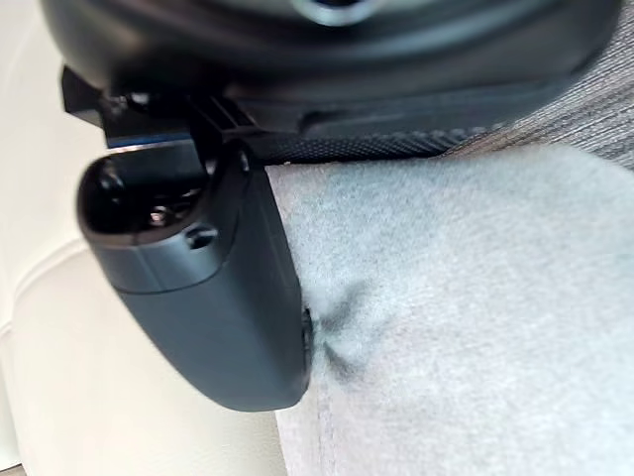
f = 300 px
1. I'm checking: the surface at (383, 432) further than 200 mm from the camera?
no
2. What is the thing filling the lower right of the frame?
It's a piece of soft, light grey fabric.
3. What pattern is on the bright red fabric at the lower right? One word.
Plain, and it's grey rather than red.
4. What is the distance between the camera and the surface at (408, 320)? A rough figure will do. Reply in plain English.
The camera's distance to the surface at (408, 320) comes out to 90 mm.
5. What distance is the point at (475, 298) from the camera at? A rough figure will do. Reply in plain English.
Looking through the camera, the point at (475, 298) is about 90 mm away.
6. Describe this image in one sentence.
A black plastic device with a handle-like part is pressed against light grey fabric, with a smooth off-white padded surface on the left.
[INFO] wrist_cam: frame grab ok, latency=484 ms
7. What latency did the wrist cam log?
The logged latency was 484 ms.
